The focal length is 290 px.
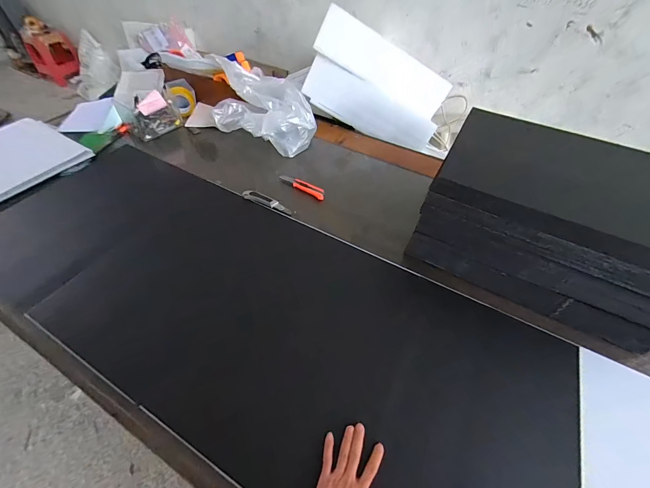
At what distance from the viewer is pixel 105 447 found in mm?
1167

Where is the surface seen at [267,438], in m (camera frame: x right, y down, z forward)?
(-0.160, 0.535, 0.801)

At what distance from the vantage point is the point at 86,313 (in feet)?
2.212

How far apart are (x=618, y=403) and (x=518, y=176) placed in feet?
2.045

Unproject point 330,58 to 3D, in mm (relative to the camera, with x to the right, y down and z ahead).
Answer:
(21, -744, 1168)

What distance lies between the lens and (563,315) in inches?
28.72

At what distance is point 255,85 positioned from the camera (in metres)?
1.143

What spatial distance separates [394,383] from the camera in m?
0.834

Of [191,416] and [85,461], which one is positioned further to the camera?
[85,461]

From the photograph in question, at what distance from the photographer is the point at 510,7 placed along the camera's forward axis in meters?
1.202

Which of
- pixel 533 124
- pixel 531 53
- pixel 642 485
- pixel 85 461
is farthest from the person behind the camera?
pixel 531 53

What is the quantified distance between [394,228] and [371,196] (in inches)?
6.76

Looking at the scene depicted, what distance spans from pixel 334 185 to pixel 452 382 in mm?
858

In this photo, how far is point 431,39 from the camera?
1.463 meters

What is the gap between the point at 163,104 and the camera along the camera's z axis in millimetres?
1186

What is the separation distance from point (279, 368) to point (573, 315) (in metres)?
0.803

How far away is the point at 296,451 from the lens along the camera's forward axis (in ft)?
2.612

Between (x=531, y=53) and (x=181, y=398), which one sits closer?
(x=181, y=398)

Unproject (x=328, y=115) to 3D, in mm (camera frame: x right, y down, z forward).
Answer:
(15, -564, 1282)

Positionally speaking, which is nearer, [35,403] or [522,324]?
[522,324]

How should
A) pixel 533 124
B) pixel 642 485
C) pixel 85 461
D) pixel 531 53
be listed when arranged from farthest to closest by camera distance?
pixel 531 53 > pixel 85 461 > pixel 533 124 > pixel 642 485

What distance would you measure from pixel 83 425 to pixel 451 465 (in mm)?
1440

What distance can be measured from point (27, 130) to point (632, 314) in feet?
6.622
